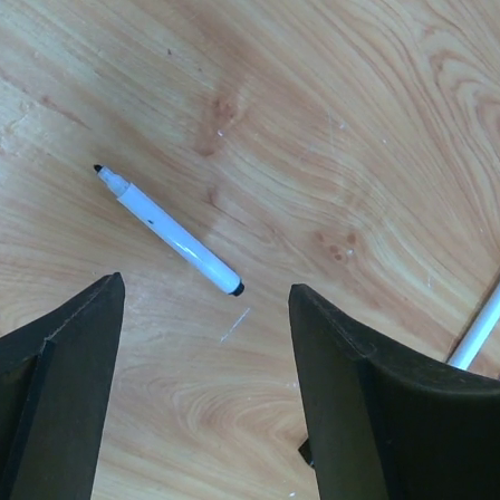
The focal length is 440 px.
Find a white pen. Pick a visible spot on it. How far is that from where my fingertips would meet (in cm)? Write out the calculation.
Where the fingertips would meet: pixel (204, 290), depth ≈ 14.9 cm
White pen: pixel (131, 198), depth ≈ 17.6 cm
Ahead = object depth − fingertip depth = 17.6 − 14.9 = 2.7 cm
Right of the fingertips ≈ -3.0 cm
Down from the fingertips ≈ -3.4 cm
Total distance = √(ahead² + right² + down²) = √(2.7² + (-3.0)² + (-3.4)²) = 5.3 cm
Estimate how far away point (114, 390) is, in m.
0.204
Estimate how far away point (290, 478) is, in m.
0.252
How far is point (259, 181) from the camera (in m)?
0.197
